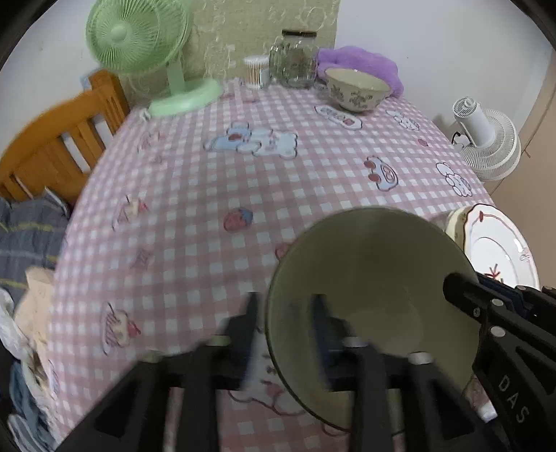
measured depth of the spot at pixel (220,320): 16.9 cm
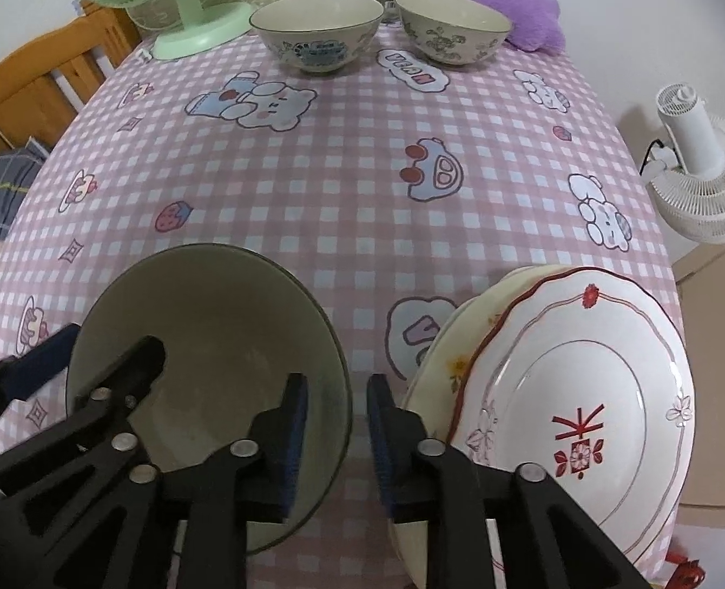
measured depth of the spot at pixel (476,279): 20.2 cm
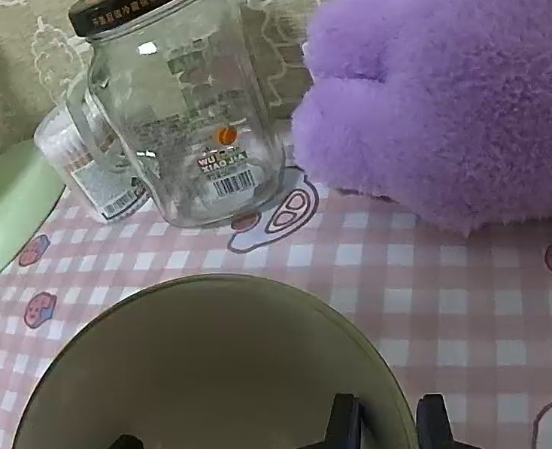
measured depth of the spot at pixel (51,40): 33.2 cm
